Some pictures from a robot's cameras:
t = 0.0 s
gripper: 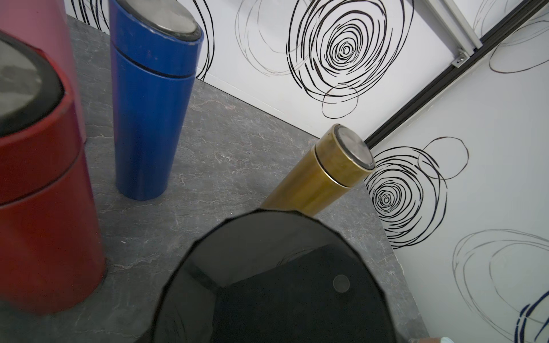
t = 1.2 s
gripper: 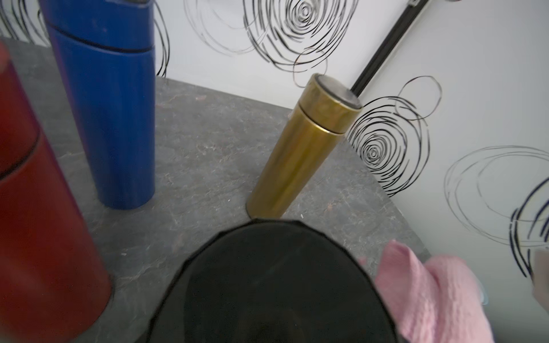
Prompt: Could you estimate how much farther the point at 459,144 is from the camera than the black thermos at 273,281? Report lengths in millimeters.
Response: 421

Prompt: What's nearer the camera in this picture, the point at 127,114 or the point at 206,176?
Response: point at 127,114

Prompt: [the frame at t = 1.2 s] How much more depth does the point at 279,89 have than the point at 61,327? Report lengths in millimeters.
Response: 498

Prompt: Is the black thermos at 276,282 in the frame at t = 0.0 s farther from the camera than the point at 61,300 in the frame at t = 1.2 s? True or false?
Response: false

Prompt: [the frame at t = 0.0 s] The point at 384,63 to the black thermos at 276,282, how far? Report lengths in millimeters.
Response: 675

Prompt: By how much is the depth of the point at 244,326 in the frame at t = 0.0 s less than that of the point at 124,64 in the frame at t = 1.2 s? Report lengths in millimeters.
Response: 88

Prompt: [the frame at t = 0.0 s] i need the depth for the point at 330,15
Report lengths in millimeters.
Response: 466

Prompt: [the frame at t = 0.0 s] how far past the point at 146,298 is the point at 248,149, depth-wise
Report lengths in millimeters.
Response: 234

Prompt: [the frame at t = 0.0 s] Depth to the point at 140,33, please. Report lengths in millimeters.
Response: 130

